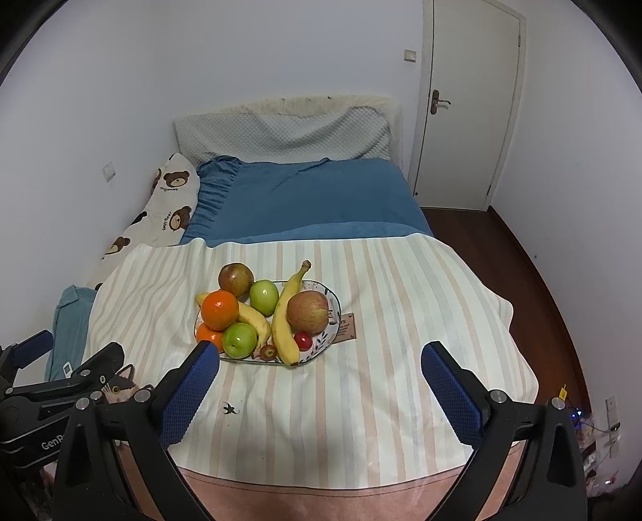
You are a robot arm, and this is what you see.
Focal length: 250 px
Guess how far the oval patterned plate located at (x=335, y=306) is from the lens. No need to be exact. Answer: 40 centimetres.
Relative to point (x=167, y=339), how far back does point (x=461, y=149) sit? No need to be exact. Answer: 111 centimetres.
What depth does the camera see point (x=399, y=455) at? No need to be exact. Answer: 24 centimetres.
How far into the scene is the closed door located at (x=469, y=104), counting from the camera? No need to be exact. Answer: 120 centimetres.
